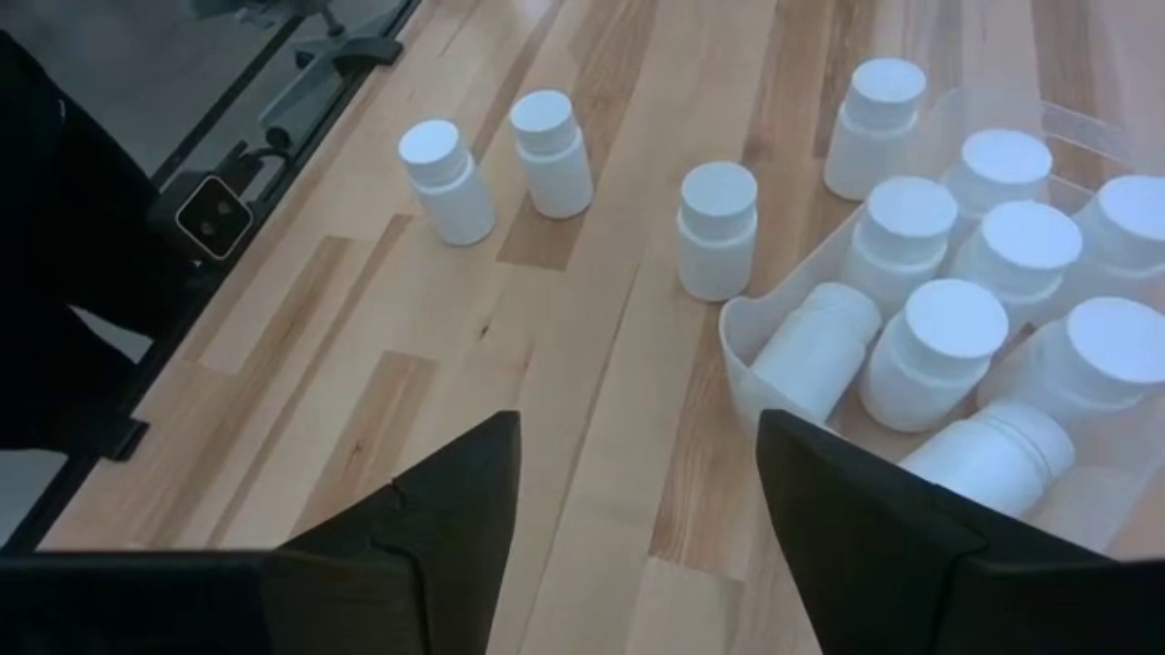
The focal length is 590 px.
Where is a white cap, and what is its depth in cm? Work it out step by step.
Location: (718, 190)
Opposite edges: (719, 162), (719, 241)
Span in the image = 241 - 162 = 79 px
Physical span ≈ 3.9 cm
Distance from the camera = focal length * physical span / span in the image = 590 * 3.9 / 79 = 29.1 cm
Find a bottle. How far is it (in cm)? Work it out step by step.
Location: (552, 146)
Opposite edges: (535, 93), (571, 216)
Span in the image = sqrt((571 - 535)^2 + (216 - 93)^2) = 128 px
Physical span ≈ 7.6 cm
Distance from the camera = focal length * physical span / span in the image = 590 * 7.6 / 128 = 35.0 cm
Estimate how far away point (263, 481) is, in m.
0.316
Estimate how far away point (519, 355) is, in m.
0.332
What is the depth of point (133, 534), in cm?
31.1
